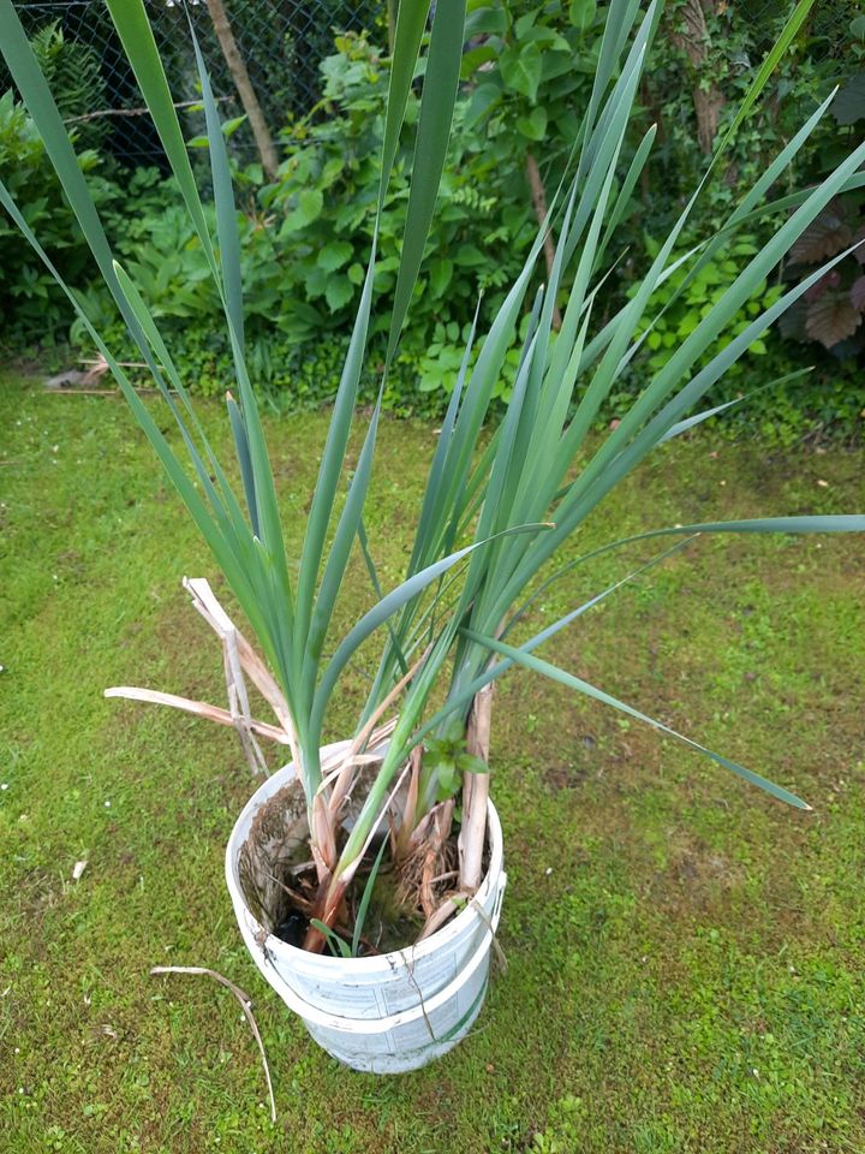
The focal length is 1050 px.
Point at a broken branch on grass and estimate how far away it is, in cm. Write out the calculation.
Position in the image: (243, 1006)
Edge pixels: (194, 965), (275, 1120)
Apparent size = sqrt((275 - 194)^2 + (1120 - 965)^2) = 175 px
True size: about 22.7 cm
Depth = focal length * true size / apparent size = 1050 * 22.7 / 175 = 136.2 cm
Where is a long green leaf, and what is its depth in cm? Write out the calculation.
Position in the image: (634, 713)
Edge pixels: (466, 631), (810, 807)
Apparent size = sqrt((810 - 466)^2 + (807 - 631)^2) = 386 px
True size: about 32.6 cm
Depth = focal length * true size / apparent size = 1050 * 32.6 / 386 = 88.7 cm
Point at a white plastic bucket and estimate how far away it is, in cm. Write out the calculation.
Position in the image: (385, 985)
Edge pixels: (236, 915), (478, 1011)
Apparent size = sqrt((478 - 236)^2 + (1011 - 915)^2) = 260 px
True size: about 28.7 cm
Depth = focal length * true size / apparent size = 1050 * 28.7 / 260 = 115.9 cm
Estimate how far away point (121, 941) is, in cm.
149.7
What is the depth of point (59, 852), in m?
1.602
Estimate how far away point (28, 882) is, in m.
1.570
